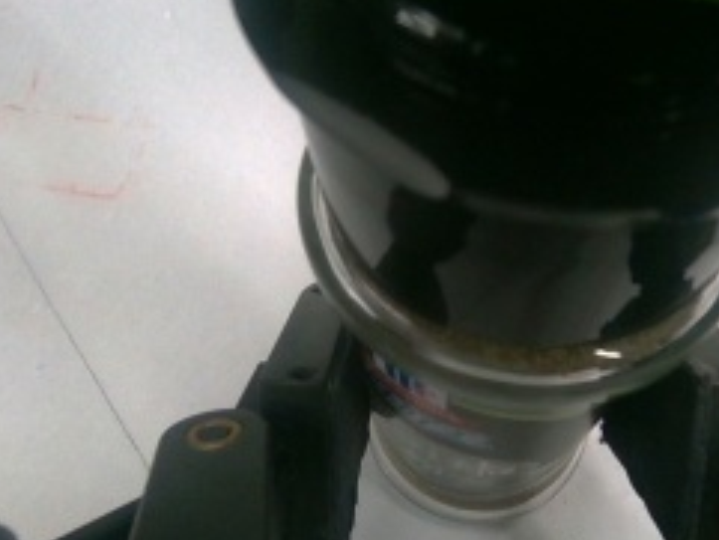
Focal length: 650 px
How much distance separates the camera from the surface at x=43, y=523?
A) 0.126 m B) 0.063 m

A)

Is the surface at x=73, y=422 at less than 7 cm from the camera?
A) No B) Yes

A)

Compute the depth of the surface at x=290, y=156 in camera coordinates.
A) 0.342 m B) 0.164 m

B)

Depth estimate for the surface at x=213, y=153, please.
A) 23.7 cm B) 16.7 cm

B)

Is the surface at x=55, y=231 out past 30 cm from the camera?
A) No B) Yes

A)

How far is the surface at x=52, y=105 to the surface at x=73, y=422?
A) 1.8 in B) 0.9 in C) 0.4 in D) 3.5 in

D)

